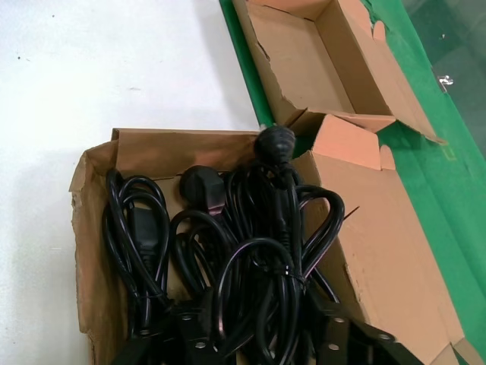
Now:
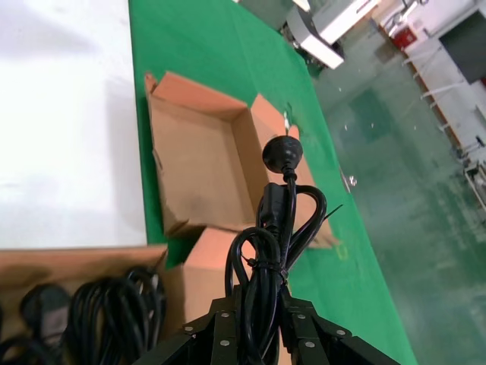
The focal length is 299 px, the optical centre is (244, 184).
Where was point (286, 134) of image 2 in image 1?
[371, 32]
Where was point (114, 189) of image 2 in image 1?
[223, 91]
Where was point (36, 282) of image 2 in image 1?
[183, 171]
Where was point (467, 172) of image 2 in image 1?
out of view
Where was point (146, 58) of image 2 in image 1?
out of view
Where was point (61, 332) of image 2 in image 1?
[223, 207]
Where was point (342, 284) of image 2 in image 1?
[455, 185]
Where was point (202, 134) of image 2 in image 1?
[290, 34]
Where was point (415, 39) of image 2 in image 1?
out of view
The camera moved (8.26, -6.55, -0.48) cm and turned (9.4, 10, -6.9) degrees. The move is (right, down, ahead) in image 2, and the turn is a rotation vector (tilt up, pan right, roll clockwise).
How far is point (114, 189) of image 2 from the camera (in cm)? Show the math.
Same point in image 1: (223, 91)
Lens distortion: small
Without the rotation = (223, 91) rotated by (-9.4, -10, 6.9) degrees = (180, 136)
Parallax in x = 180 - 114 = 66 px
Pixels from centre = 180 - 244 = -64 px
Depth = (focal length * move right - pixels from centre * move ahead) / parallax = (299 * 8.26 - (-64) * (-0.48)) / 66 = (2469.74 - 30.72) / 66 = 2439.02 / 66 = 37.0 cm
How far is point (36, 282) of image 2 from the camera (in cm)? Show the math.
Same point in image 1: (183, 171)
Lens distortion: small
Without the rotation = (183, 171) rotated by (-9.4, -10, 6.9) degrees = (125, 210)
Parallax in x = 125 - 36 = 89 px
Pixels from centre = 125 - 244 = -119 px
Depth = (focal length * move right - pixels from centre * move ahead) / parallax = (299 * 8.26 - (-119) * (-0.48)) / 89 = (2469.74 - 57.12) / 89 = 2412.62 / 89 = 27.1 cm
